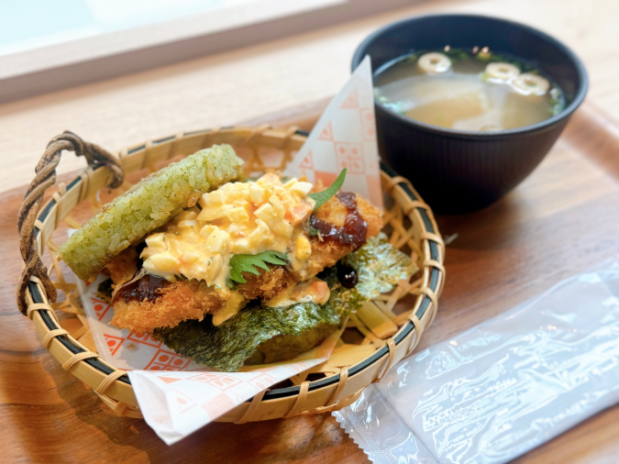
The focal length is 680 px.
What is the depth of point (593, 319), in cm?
30.9
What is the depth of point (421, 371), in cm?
28.8
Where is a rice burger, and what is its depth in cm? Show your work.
Position in the image: (235, 260)
Endpoints: (59, 252), (414, 269)
Size in the image = sqrt((414 - 59)**2 + (269 - 252)**2) = 355 px
Physical size ~ 14.1 cm
Distance = focal length * physical size / size in the image = 680 * 14.1 / 355 = 27.0 cm
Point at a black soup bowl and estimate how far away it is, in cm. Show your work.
Position in the image: (460, 150)
Endpoints: (429, 204), (512, 22)
Size in the image = sqrt((512 - 429)**2 + (204 - 22)**2) = 200 px
Physical size ~ 9.8 cm
Distance = focal length * physical size / size in the image = 680 * 9.8 / 200 = 33.3 cm
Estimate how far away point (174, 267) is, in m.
0.261
